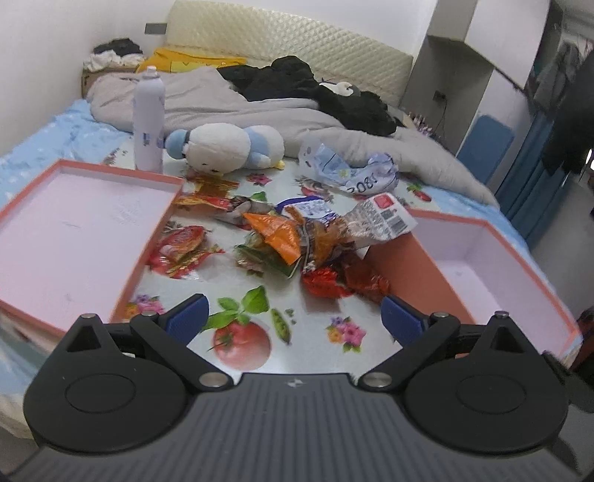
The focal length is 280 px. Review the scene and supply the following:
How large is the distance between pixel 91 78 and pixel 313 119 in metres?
1.574

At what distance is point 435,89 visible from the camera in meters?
1.871

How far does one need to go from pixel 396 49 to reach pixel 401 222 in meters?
1.981

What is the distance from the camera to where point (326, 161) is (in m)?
0.704

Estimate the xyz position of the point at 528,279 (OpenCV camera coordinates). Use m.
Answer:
(0.463, 0.093, 0.404)

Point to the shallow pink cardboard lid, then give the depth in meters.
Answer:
[74, 230], 0.340 meters

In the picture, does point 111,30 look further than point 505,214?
No

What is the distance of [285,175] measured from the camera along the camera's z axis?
2.138ft

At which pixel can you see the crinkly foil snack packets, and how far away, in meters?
[293,241], 0.372 meters

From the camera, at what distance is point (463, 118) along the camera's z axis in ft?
5.641

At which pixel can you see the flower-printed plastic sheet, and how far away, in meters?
(236,270), 0.393 meters

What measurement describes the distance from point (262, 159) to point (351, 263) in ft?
0.977

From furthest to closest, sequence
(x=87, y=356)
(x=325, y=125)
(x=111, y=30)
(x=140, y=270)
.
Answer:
(x=111, y=30), (x=325, y=125), (x=140, y=270), (x=87, y=356)

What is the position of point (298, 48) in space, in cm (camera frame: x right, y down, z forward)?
(0.9, -129.3, 163.2)

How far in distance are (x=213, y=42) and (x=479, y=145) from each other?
6.532 ft

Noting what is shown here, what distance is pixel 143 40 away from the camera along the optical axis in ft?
4.816

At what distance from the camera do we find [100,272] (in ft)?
1.005

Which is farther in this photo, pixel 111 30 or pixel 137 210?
pixel 111 30

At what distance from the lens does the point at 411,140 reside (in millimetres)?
1028

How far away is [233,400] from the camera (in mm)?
52
